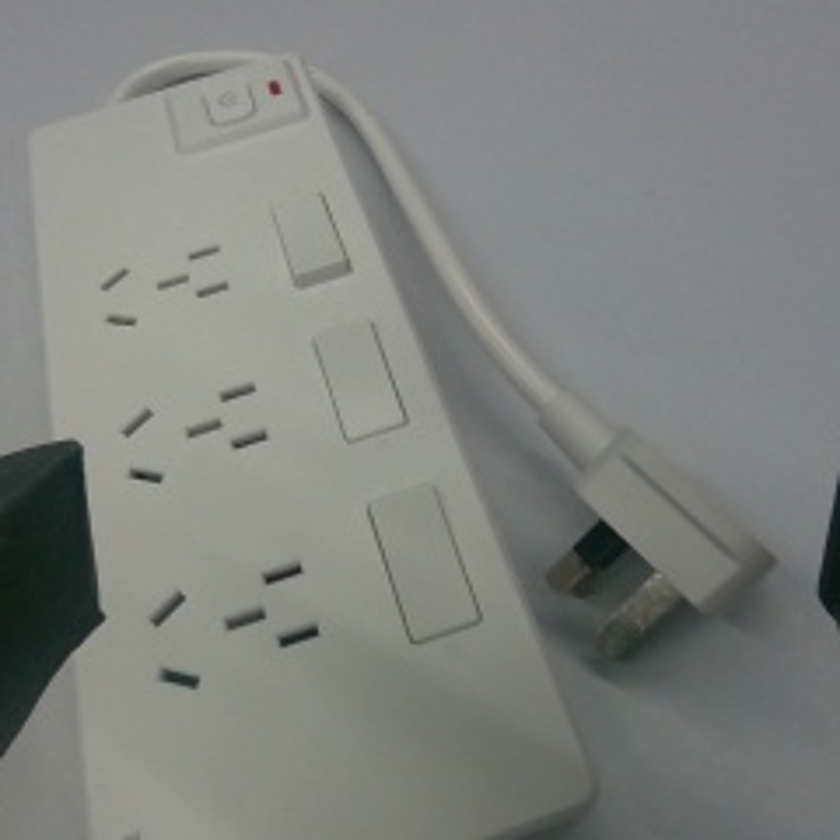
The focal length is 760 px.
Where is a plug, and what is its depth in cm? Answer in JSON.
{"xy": [666, 526], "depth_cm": 13.8}
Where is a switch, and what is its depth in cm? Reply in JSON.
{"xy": [306, 222], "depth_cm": 19.3}
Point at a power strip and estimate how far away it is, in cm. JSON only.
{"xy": [320, 698], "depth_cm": 13.7}
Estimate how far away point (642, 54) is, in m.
0.247
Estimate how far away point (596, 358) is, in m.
0.194
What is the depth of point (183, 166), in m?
0.209
